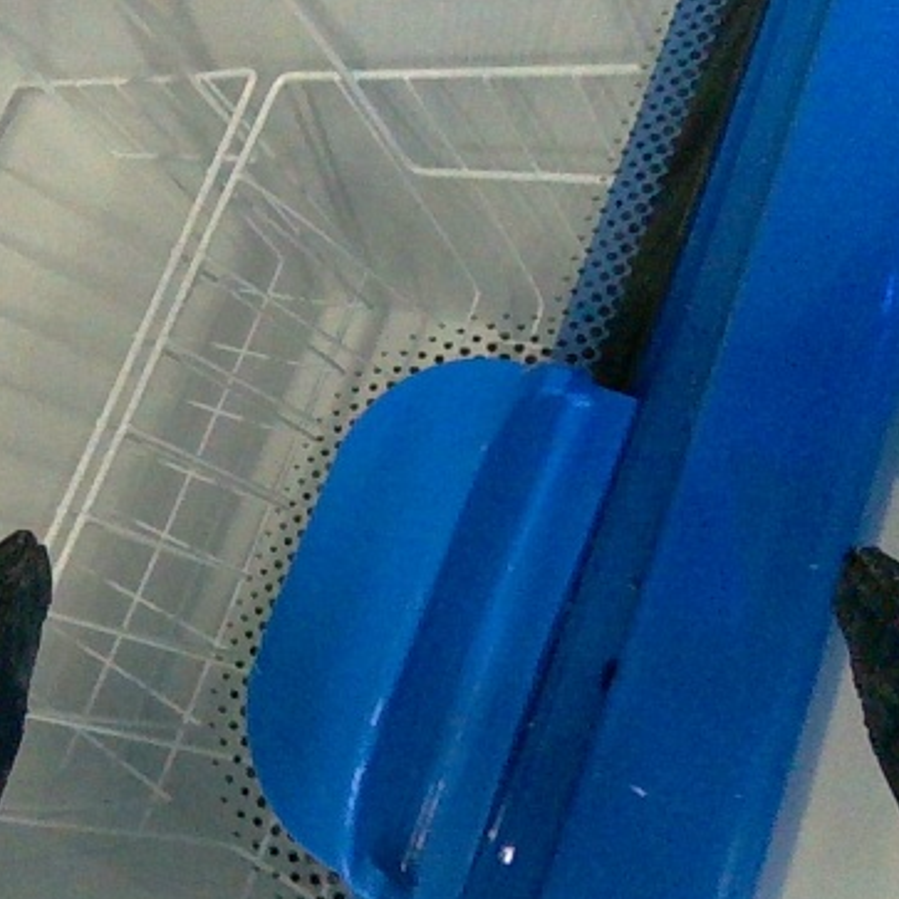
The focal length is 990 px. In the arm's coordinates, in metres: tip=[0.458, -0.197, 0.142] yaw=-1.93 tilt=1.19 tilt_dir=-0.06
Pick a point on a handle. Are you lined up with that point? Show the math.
Handle: at (429, 625)
Spot straight below the gripper: (595, 664)
Error right in the picture ≈ -0.017 m
Error up in the picture ≈ 0.004 m
Picture right, in the arm's axes = (cos(yaw), sin(yaw)) = (cos(-1.93), sin(-1.93)) = (-0.352, -0.936)
Picture up, in the arm's axes = (-sin(yaw), cos(yaw)) = (0.936, -0.352)
Move = error right × picture right + error up × picture up = -0.017 × (-0.352, -0.936) + 0.004 × (0.936, -0.352) = (0.010, 0.015) m
Target = tip + move = (0.458, -0.197) + (0.010, 0.015) = (0.468, -0.182) m
Length of the move = √(0.010² + 0.015²) = 0.018 m
Lined up (within 0.02 m)? 0.018 < 0.02, so yes
